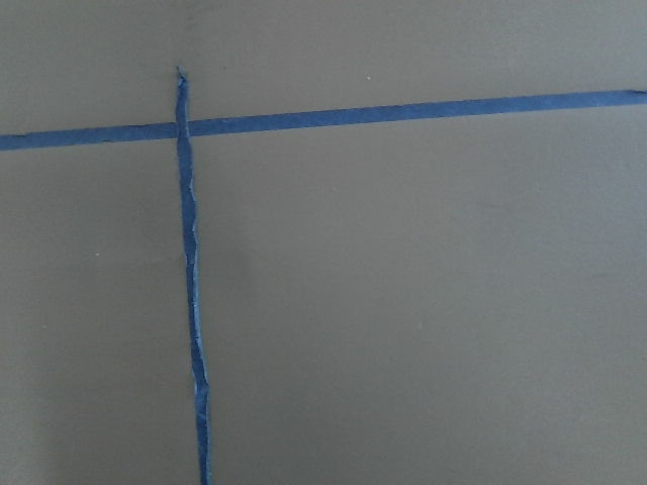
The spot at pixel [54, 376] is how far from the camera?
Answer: 296 mm
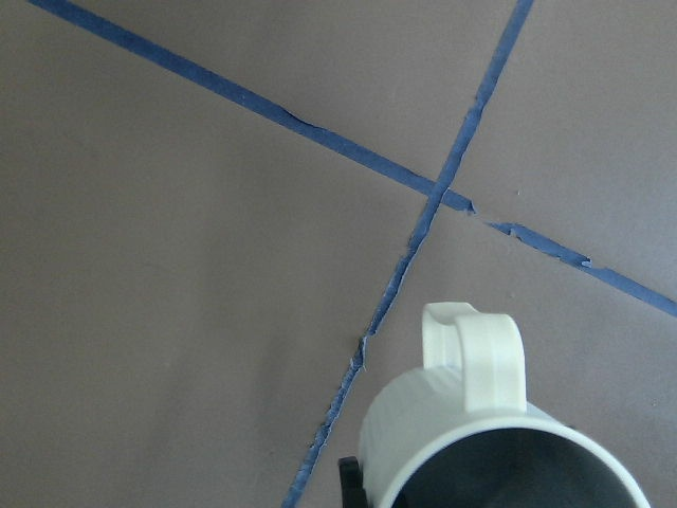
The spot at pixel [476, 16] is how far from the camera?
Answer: 305 mm
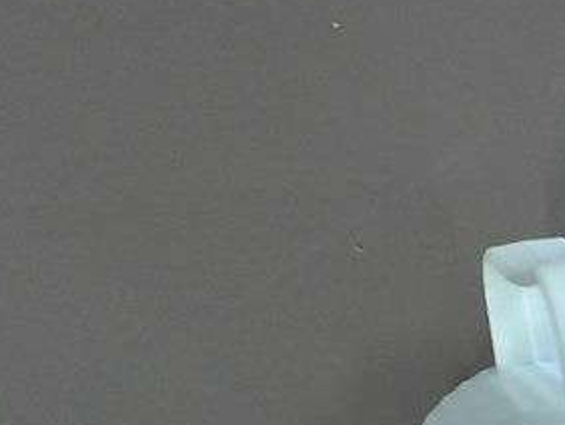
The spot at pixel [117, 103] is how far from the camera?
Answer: 252 mm
